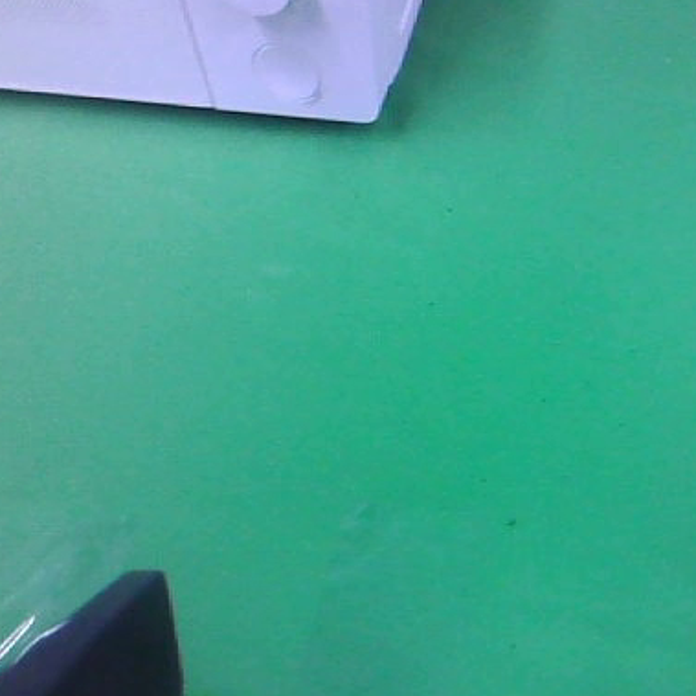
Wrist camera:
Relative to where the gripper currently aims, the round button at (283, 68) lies 6.5 centimeters to the left and 5.6 centimeters up.
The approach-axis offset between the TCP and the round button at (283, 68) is 38.9 centimeters.
